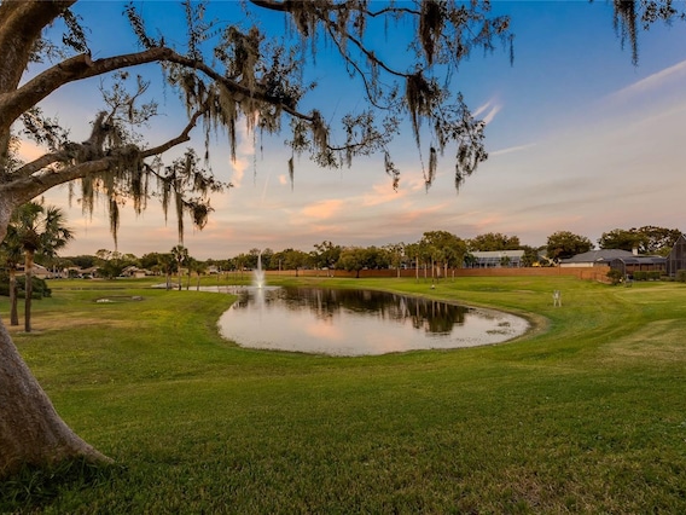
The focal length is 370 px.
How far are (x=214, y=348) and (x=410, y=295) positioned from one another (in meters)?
33.4

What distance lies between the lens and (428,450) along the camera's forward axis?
4112 mm

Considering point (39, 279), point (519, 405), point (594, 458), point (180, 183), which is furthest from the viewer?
point (39, 279)

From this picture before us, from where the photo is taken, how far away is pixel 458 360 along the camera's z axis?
12.6m

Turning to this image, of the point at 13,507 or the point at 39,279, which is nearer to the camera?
the point at 13,507

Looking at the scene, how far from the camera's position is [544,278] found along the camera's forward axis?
58.9 metres

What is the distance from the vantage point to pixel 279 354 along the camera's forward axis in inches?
617

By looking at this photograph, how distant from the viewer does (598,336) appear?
579 inches

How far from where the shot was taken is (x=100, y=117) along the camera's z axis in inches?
279

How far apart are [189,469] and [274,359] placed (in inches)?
419

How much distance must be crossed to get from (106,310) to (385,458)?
98.2ft

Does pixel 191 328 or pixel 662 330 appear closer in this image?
pixel 662 330

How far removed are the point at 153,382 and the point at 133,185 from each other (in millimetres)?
6043

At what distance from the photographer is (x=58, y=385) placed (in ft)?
33.0

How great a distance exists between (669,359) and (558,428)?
24.0ft

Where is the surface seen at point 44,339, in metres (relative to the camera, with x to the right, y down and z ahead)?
(-13.01, 3.55, 16.30)

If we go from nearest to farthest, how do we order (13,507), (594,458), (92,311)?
1. (13,507)
2. (594,458)
3. (92,311)

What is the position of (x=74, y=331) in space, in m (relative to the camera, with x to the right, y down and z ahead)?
(-13.22, 3.66, 18.39)

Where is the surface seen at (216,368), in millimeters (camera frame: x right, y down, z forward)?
(-4296, 3774, 12609)

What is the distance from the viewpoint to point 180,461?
391cm

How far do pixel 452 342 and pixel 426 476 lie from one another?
1538 centimetres

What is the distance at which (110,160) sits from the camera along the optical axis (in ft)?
17.5

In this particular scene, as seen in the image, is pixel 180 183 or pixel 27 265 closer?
pixel 180 183
